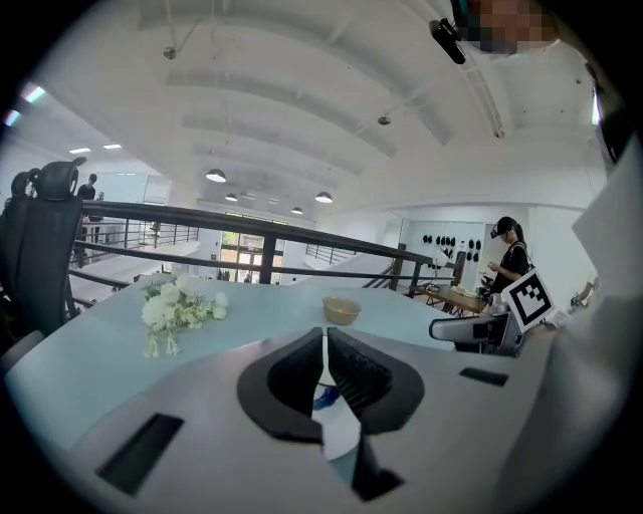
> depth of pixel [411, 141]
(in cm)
I'd estimate 266 cm.
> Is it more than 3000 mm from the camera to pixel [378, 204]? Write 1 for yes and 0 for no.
1
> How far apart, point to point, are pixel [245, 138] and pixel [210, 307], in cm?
About 472 cm, straight-line.
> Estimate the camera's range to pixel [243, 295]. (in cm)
Depth: 45 cm.
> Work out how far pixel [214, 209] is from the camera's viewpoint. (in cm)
About 540 cm from the camera.
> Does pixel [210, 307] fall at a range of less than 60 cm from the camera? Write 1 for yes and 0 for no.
1
